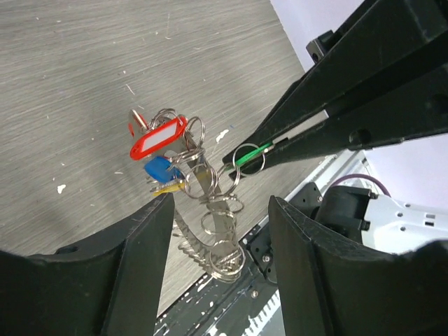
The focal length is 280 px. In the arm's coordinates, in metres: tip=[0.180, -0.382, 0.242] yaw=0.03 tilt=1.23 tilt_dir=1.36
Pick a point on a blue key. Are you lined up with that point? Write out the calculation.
Blue key: pixel (159, 168)
Going straight down, the gripper lands at: (209, 202)
Offset right in the image ≈ -0.016 m
Offset up in the image ≈ 0.026 m
Image right, in the arm's axes = (cos(yaw), sin(yaw)) = (cos(0.03), sin(0.03)) = (1.000, 0.030)
Image up, in the arm's axes = (-sin(yaw), cos(yaw)) = (-0.030, 1.000)
Move = offset right × image right + offset up × image up = -0.016 × (1.000, 0.030) + 0.026 × (-0.030, 1.000) = (-0.017, 0.026) m
Goal = tip + move = (0.180, -0.382) + (-0.017, 0.026) = (0.163, -0.356) m
Distance to move = √((-0.017)² + 0.026²) = 0.031 m
Lined up (within 0.02 m)? 0.031 ≥ 0.02, so no
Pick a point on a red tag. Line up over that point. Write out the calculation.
Red tag: pixel (159, 138)
Going straight down, the gripper lands at: (209, 202)
Offset right in the image ≈ -0.023 m
Offset up in the image ≈ 0.044 m
Image right, in the arm's axes = (cos(yaw), sin(yaw)) = (cos(0.03), sin(0.03)) = (1.000, 0.030)
Image up, in the arm's axes = (-sin(yaw), cos(yaw)) = (-0.030, 1.000)
Move = offset right × image right + offset up × image up = -0.023 × (1.000, 0.030) + 0.044 × (-0.030, 1.000) = (-0.024, 0.043) m
Goal = tip + move = (0.180, -0.382) + (-0.024, 0.043) = (0.156, -0.339) m
Distance to move = √((-0.024)² + 0.043²) = 0.049 m
Lined up before moving (within 0.02 m)? 0.049 ≥ 0.02, so no
